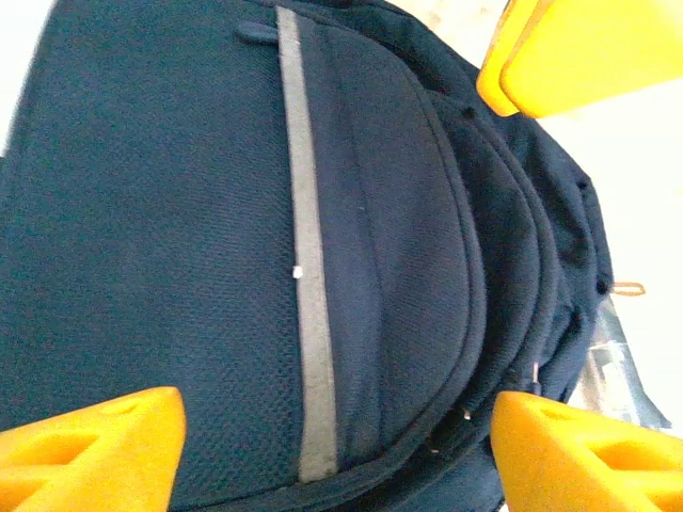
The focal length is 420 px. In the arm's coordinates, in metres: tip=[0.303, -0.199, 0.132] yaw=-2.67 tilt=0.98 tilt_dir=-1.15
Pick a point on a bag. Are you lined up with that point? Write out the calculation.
Bag: at (273, 213)
Going straight down, the gripper lands at: (329, 429)
Error right in the picture ~ -0.020 m
Error up in the picture ~ 0.068 m
Picture right, in the arm's axes = (cos(yaw), sin(yaw)) = (cos(-2.67), sin(-2.67)) = (-0.891, -0.454)
Picture up, in the arm's axes = (-sin(yaw), cos(yaw)) = (0.454, -0.891)
Move = error right * picture right + error up * picture up = -0.020 * (-0.891, -0.454) + 0.068 * (0.454, -0.891) = (0.049, -0.052) m
Target = tip + move = (0.303, -0.199) + (0.049, -0.052) = (0.352, -0.251) m
Distance to move = sqrt(0.049**2 + (-0.052)**2) = 0.071 m
Lined up (within 0.02 m)? 0.071 >= 0.02, so no
